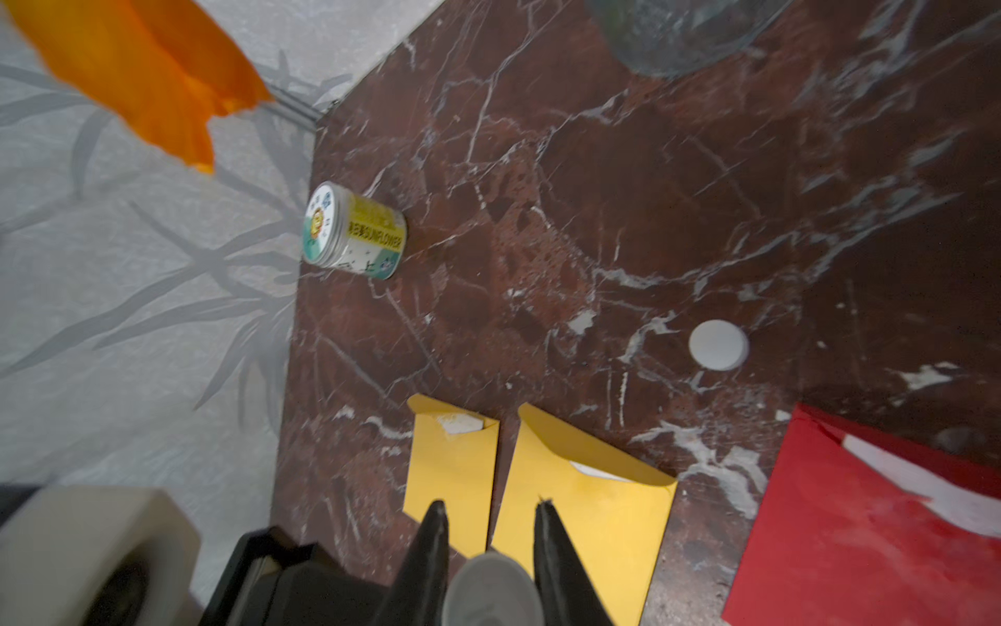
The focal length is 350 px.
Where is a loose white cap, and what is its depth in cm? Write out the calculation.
Pixel: (719, 344)
Edge pixels: (718, 320), (718, 370)
Apparent size = 370 - 320 = 50 px
Real size ≈ 2.4 cm
Distance = focal length · real size / apparent size = 350 · 2.4 / 50 = 16.8 cm
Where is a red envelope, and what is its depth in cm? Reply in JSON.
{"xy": [866, 521], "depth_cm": 14.9}
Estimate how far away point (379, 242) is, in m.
0.388
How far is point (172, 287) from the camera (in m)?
0.540
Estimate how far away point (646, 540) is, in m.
0.206
